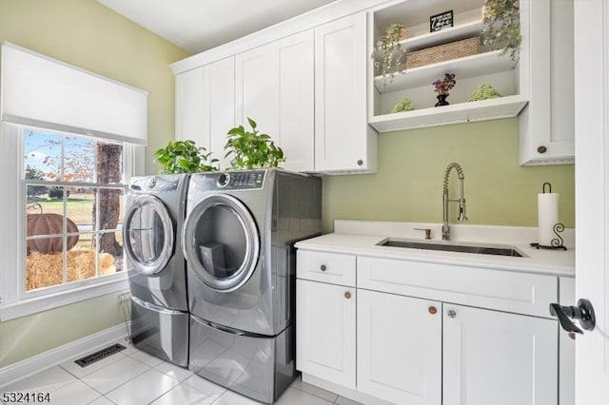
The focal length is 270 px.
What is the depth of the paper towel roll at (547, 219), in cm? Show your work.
Edge pixels: (548, 192), (548, 246)
True size: about 29.9 cm
Size in pixels = 246 - 192 = 54 px
Depth = focal length * true size / size in pixels = 270 * 29.9 / 54 = 149.5 cm
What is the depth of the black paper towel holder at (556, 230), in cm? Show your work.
Edge pixels: (530, 245), (565, 245)
True size: about 19.2 cm
Size in pixels = 565 - 530 = 35 px
Depth = focal length * true size / size in pixels = 270 * 19.2 / 35 = 148.1 cm
